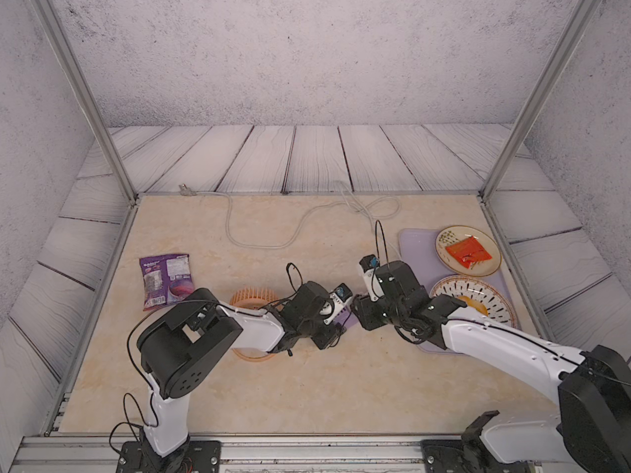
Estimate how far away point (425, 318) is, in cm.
61.6
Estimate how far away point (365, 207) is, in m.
1.187
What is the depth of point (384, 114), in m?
1.049
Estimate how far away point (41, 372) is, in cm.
82.6
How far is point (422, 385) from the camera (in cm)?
84.7
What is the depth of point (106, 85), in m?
0.981
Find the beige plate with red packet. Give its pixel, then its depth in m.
(467, 249), 1.064 m
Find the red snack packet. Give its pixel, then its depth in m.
(468, 251), 1.052 m
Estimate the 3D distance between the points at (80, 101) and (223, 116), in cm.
36.6
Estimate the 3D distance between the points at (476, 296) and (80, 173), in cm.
108.1
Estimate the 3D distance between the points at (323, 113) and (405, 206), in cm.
41.1
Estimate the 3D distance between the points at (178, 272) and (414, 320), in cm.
63.8
